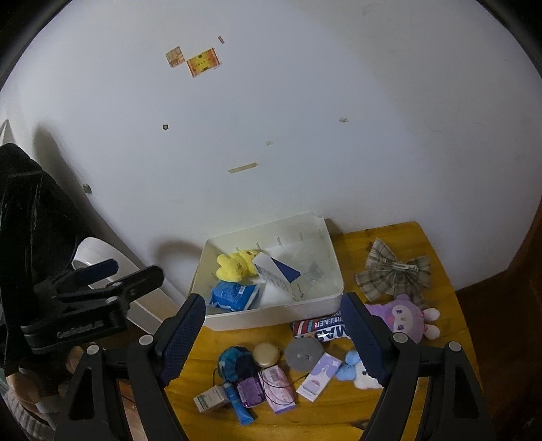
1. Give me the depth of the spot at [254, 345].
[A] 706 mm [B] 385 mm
B
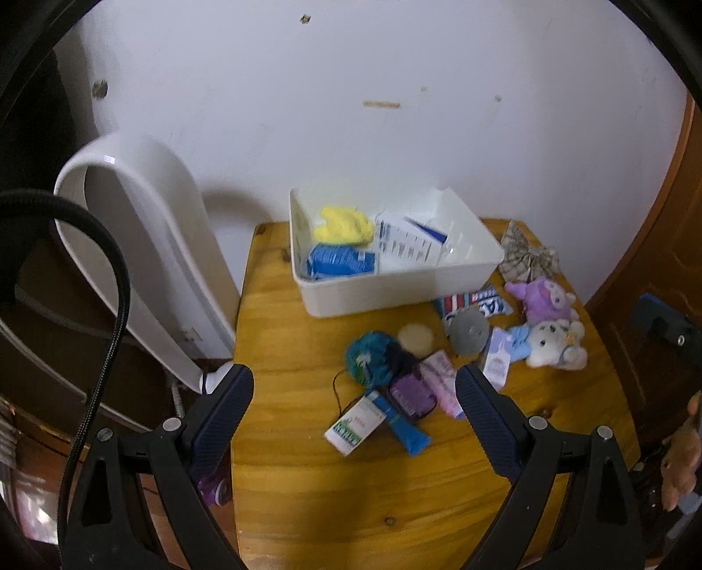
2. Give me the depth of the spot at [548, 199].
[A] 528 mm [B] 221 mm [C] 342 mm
A
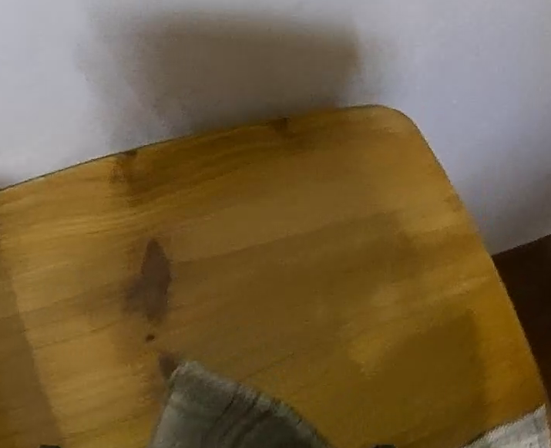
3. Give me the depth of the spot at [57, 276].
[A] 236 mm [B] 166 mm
B
